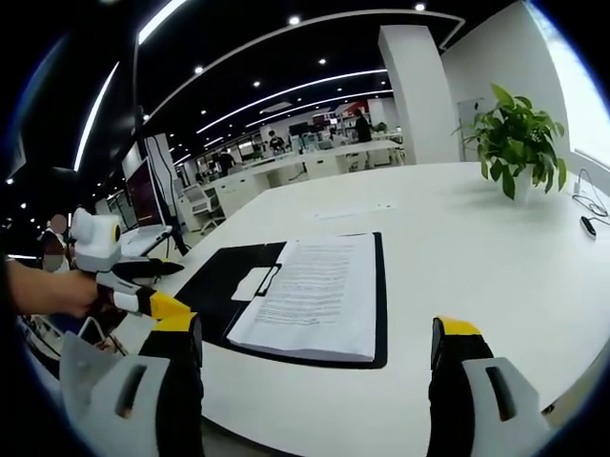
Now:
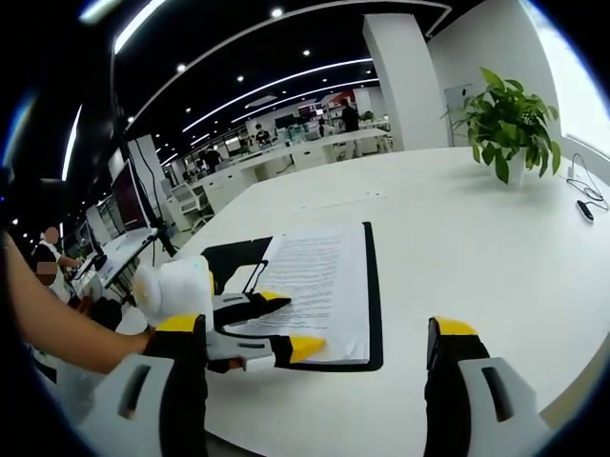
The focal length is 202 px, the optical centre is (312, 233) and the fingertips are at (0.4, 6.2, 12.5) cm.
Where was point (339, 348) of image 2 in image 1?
[345, 346]
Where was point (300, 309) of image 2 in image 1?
[311, 309]
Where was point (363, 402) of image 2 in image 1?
[366, 397]
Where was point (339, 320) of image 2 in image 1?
[347, 320]
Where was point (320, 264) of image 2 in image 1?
[332, 269]
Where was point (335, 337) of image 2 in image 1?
[342, 336]
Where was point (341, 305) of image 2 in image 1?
[350, 306]
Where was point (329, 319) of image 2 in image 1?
[338, 318]
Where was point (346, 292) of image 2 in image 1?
[355, 295]
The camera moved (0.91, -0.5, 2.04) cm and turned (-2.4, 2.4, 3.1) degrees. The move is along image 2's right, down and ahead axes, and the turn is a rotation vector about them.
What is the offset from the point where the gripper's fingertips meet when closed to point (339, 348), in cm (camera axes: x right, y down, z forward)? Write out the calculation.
Match in image 1: (345, 346)
Lens distortion: large, but it mostly cancels out here
Without the rotation = (345, 346) rotated by (2.4, -2.4, -3.1) degrees = (341, 333)
Parallax in y = 333 − 348 = -15 px
Pixels from centre = 333 − 233 = 100 px
Depth = (focal length × move down − pixels from centre × move ahead) ÷ parallax = (202 × (-0.5) − 100 × 2.04) ÷ (-15) = (-101 − 204) ÷ (-15) = -305 ÷ (-15) = 20.3 cm
Right of the camera ≈ 3.0 cm
Down from the camera ≈ 13.2 cm
From the fingertips = (right, down, depth) − fingertips = (3.0, 13.2, 20.3) − (0.4, 6.2, 12.5) = (2.6, 7.0, 7.8) cm
Between the fingers? no
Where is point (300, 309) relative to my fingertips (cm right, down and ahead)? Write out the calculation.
Match in image 1: (311, 309)
Lens distortion: small
Without the rotation = (311, 309) rotated by (2.4, -2.4, -3.1) degrees = (306, 300)
Parallax in y = 300 − 309 = -9 px, too small to triangulate
Depth ≈ 26.3 cm
Right of the camera ≈ -1.7 cm
Down from the camera ≈ 10.5 cm
From the fingertips = (right, down, depth) − fingertips = (-1.7, 10.5, 26.3) − (0.4, 6.2, 12.5) = (-2.1, 4.3, 13.8) cm
Between the fingers? no
